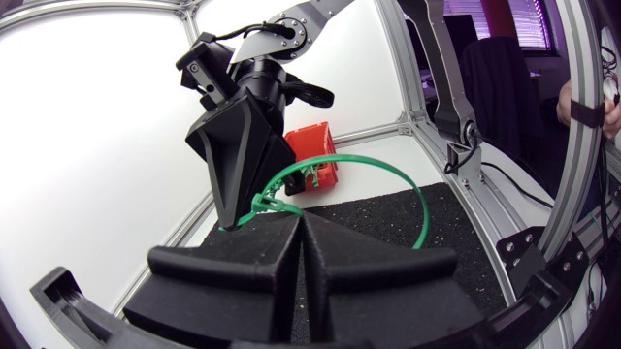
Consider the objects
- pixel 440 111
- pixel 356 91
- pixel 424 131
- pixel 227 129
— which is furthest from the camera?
pixel 356 91

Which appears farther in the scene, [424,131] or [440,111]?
[424,131]

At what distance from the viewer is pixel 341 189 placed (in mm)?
547

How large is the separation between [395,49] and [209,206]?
2.661ft

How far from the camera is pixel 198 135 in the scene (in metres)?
0.19

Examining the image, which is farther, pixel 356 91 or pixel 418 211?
pixel 356 91

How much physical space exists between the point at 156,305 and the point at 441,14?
1.461 feet

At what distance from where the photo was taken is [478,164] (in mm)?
319

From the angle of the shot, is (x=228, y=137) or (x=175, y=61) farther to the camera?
(x=175, y=61)

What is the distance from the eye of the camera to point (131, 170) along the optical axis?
0.46 meters

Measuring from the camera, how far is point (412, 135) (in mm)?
672

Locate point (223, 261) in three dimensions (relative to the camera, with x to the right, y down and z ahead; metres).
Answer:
(-0.016, 0.022, 0.041)

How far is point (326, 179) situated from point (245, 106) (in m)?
0.44

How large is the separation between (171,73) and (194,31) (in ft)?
0.76

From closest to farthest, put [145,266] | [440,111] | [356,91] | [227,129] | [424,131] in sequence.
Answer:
[227,129]
[440,111]
[145,266]
[424,131]
[356,91]

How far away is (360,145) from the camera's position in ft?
2.50

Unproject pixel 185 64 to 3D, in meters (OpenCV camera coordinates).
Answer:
(-0.079, -0.064, 0.126)

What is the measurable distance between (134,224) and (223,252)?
577mm

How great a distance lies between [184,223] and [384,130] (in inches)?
28.67

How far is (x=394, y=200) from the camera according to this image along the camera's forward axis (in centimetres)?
41.8

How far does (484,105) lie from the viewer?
0.70 m

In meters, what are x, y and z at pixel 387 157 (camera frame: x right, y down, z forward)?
(0.254, -0.002, 0.614)

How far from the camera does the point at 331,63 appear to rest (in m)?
0.72
